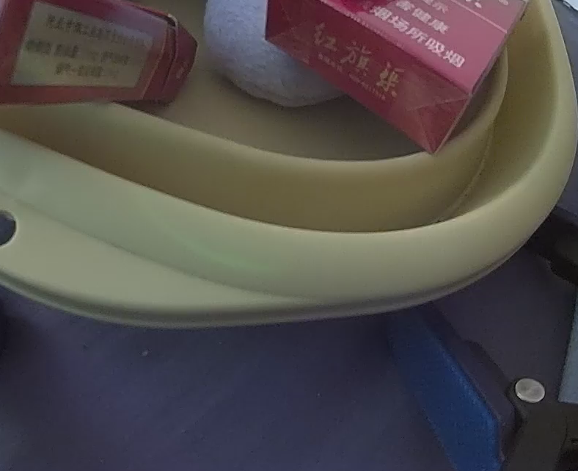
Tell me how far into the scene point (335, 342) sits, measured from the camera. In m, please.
0.121
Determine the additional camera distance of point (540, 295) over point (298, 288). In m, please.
0.075
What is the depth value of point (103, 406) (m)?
0.099
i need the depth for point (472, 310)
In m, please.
0.137
